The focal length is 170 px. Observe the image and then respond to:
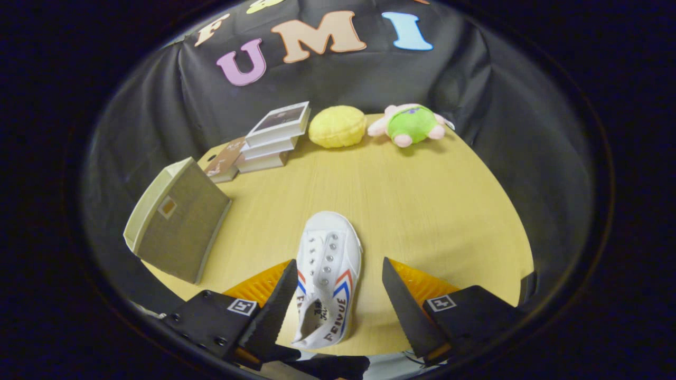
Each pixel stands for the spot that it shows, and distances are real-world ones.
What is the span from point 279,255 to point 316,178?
21.8cm

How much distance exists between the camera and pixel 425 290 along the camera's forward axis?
0.09 m

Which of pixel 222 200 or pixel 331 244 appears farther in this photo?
pixel 222 200

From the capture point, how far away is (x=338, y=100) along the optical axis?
688mm

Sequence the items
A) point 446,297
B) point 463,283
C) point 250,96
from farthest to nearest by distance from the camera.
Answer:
point 250,96 → point 463,283 → point 446,297

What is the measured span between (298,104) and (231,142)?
1.182ft

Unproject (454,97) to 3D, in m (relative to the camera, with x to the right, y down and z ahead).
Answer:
(0.510, -0.517, 0.529)

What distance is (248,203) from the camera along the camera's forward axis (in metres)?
0.39

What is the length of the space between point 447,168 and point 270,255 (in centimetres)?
42.7

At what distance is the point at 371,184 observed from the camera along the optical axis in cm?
35.7

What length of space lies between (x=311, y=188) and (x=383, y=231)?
19.2 cm

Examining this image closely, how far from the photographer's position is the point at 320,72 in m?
0.58

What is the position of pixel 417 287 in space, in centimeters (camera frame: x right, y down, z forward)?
(5.0, 6.8, 9.1)

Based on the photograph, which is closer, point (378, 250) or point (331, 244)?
point (331, 244)

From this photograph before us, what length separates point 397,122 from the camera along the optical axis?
37.4 cm

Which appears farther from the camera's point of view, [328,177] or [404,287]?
[328,177]

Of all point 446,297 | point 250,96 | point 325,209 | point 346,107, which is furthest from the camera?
point 250,96

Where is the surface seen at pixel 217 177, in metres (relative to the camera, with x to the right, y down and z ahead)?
(-0.398, -0.071, 0.450)

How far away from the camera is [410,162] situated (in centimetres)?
38.1

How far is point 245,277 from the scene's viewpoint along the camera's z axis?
24.8cm

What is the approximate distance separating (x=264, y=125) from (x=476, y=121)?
0.93 m

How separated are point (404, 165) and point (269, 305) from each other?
389mm

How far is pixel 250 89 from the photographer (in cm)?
64.0
